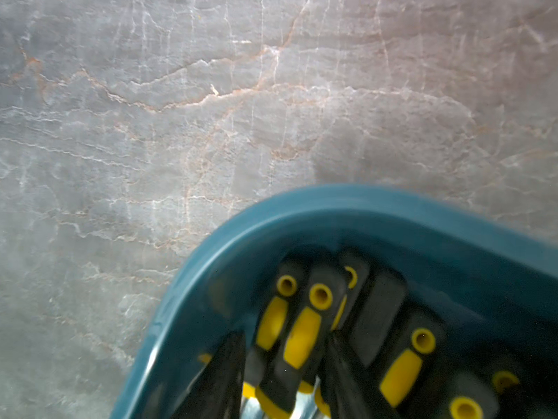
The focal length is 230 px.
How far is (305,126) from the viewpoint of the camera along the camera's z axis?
124mm

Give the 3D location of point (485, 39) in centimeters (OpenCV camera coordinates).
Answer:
(9.8, -7.5, 10.7)

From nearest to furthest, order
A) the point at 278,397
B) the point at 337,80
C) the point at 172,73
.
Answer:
the point at 278,397
the point at 337,80
the point at 172,73

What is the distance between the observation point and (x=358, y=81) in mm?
119

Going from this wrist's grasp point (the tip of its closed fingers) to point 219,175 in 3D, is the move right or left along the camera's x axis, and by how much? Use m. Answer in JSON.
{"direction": "left", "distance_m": 0.036}

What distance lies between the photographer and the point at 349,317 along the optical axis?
0.091m

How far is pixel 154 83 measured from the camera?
0.485 ft

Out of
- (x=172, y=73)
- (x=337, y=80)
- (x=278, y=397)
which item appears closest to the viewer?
(x=278, y=397)

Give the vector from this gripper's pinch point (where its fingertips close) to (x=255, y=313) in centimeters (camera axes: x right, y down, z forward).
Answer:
(-1.3, -0.9, 0.6)

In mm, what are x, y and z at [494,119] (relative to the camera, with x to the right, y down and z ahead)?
(98, -38, 104)

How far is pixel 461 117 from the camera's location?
0.351 feet

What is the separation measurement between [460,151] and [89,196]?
210 millimetres

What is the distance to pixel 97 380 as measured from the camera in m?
0.139

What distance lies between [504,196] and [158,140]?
0.181 m

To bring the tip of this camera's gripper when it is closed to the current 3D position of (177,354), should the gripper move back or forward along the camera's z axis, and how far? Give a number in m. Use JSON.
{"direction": "back", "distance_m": 0.026}

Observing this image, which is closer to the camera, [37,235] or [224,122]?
[224,122]

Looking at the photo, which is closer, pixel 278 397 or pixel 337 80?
pixel 278 397

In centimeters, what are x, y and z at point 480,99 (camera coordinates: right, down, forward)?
(9.4, -4.7, 10.6)

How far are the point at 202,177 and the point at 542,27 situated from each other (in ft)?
0.579

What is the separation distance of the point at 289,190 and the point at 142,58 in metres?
0.126

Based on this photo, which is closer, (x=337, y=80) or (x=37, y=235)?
(x=337, y=80)

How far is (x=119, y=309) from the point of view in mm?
140

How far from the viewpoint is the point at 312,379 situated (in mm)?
88

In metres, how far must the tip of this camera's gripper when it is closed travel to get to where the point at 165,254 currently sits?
0.083

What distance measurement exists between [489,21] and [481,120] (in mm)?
46

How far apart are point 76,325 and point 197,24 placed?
18.7 cm

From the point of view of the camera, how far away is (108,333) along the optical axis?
0.140 meters
